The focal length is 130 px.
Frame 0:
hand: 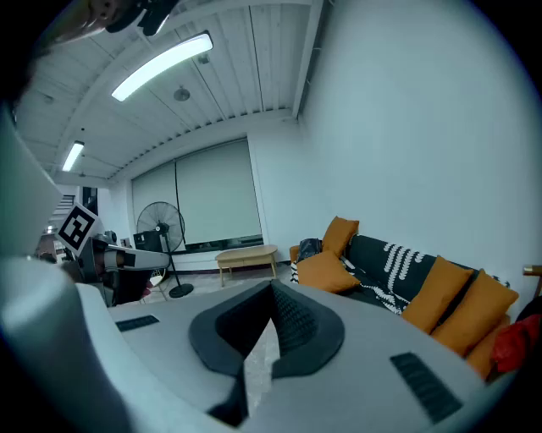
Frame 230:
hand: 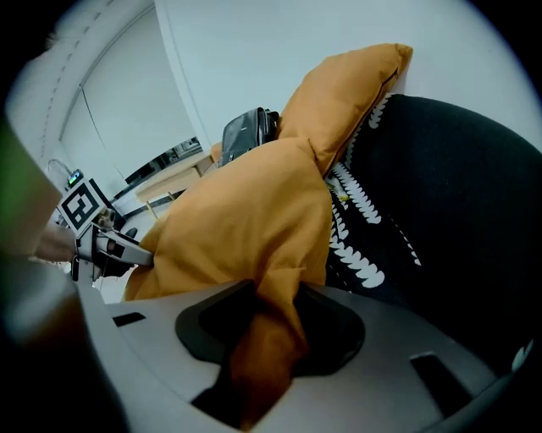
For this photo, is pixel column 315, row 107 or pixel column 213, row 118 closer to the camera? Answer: Pixel column 315, row 107.
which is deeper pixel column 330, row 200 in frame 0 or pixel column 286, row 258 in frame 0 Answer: Pixel column 286, row 258 in frame 0.
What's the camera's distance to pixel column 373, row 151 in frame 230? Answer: ~0.25 meters.
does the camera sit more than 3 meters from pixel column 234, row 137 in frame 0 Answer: No.
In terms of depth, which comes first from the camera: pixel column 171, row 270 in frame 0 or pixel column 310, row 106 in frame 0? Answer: Pixel column 310, row 106 in frame 0.
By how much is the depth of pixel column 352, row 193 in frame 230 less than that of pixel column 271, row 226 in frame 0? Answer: 1.83 meters.
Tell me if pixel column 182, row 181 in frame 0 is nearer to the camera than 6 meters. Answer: Yes.
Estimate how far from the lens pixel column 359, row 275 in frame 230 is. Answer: ~0.16 meters.
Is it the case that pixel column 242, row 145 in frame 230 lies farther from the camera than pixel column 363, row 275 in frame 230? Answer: Yes.
